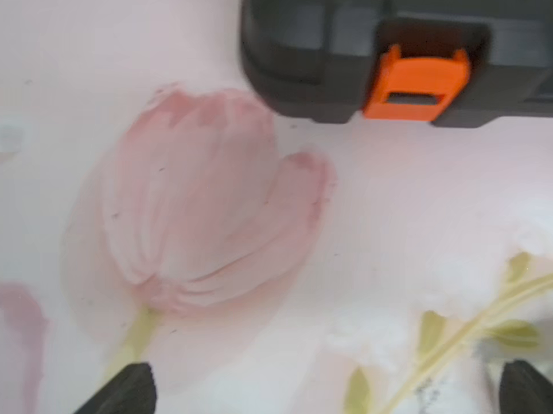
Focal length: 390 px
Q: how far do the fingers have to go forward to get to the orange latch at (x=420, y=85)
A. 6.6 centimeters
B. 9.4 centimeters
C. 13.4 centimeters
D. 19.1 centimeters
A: B.
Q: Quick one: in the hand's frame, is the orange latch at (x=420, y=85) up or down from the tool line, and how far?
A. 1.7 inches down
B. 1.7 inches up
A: B.
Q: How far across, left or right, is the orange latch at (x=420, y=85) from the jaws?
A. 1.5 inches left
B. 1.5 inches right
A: B.
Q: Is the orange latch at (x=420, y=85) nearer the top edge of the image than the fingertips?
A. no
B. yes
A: B.
